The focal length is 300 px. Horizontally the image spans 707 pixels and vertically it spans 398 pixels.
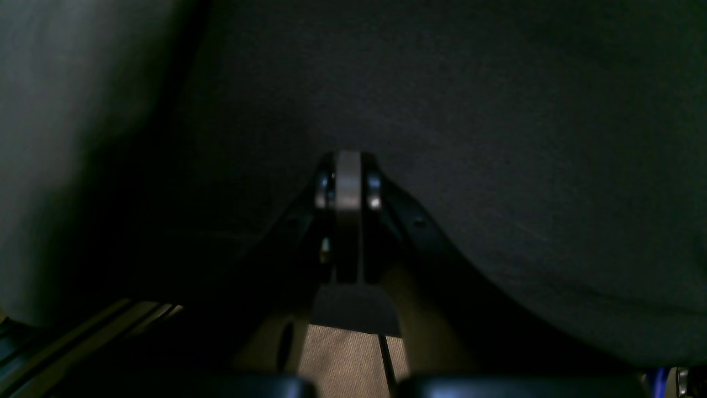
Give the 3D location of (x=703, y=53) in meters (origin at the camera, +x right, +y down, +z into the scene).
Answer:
(0.222, -0.092, 0.186)

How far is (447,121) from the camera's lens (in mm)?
185

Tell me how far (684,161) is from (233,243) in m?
0.30

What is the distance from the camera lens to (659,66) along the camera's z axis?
0.611 feet

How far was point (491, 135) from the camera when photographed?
0.19 metres

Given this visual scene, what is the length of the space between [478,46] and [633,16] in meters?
0.10

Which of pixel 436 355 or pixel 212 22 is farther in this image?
pixel 212 22

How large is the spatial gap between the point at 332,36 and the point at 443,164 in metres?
0.10

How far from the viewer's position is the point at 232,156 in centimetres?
18.2

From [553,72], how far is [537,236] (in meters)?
0.10

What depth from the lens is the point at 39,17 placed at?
154 mm

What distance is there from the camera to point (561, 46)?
182 millimetres

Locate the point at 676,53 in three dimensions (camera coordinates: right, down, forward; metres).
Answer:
(0.203, -0.091, 0.186)

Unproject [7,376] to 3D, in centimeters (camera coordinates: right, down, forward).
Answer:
(-24.4, 12.4, 20.6)

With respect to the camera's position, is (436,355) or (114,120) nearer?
(436,355)

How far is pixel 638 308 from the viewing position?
211 mm

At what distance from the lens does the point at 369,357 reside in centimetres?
98.3

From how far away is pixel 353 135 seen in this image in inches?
7.21

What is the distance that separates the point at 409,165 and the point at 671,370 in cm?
25.3

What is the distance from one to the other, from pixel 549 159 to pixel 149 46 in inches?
9.62

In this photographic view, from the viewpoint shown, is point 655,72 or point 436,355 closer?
point 436,355
